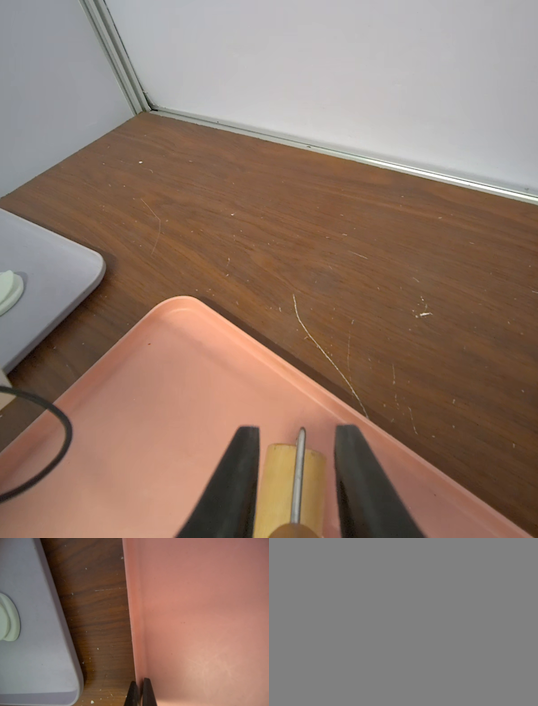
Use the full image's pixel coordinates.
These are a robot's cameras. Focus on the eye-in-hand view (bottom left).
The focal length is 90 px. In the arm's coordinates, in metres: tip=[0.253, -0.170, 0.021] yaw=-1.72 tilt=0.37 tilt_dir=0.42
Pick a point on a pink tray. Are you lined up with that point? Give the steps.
Pink tray: at (135, 611)
Going straight down, the gripper lands at: (135, 673)
Gap right in the image: about 0.001 m
Gap up in the image: about 0.063 m
Image right, in the arm's axes = (cos(yaw), sin(yaw)) = (cos(-1.72), sin(-1.72)) = (-0.149, -0.989)
Image up, in the arm's axes = (-sin(yaw), cos(yaw)) = (0.989, -0.149)
Move = gap right * image right + gap up * image up = 0.001 * (-0.149, -0.989) + 0.063 * (0.989, -0.149) = (0.062, -0.010) m
Target = tip + move = (0.253, -0.170) + (0.062, -0.010) = (0.315, -0.180) m
Length of the move = sqrt(0.062^2 + (-0.010)^2) = 0.063 m
Lined up (within 0.02 m)? 0.063 >= 0.02, so no
